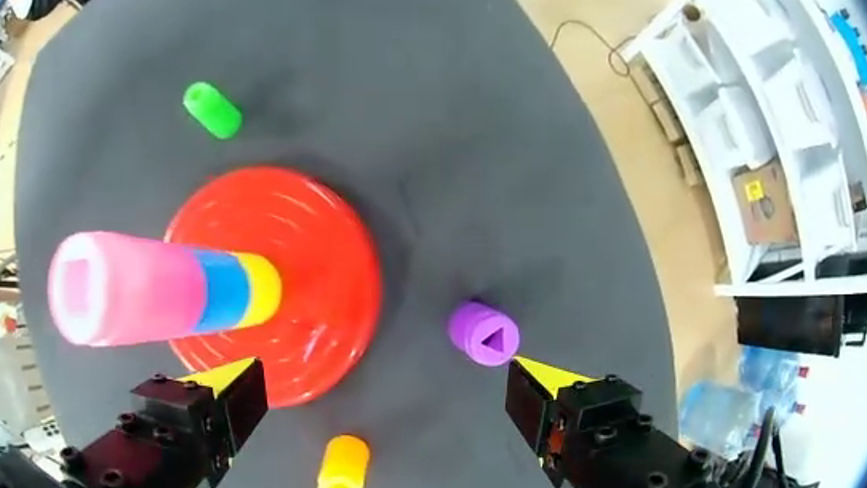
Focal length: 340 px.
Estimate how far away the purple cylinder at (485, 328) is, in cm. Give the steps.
Actual size: about 3.2 cm
Edges: (470, 359), (495, 309)
Size in the image = sqrt((495 - 470)^2 + (359 - 309)^2) = 56 px
Distance from the camera = focal length * actual size / size in the image = 340 * 3.2 / 56 = 19.4 cm
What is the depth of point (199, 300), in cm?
11.7
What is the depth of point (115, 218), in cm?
23.4
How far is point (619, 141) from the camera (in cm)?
101.6
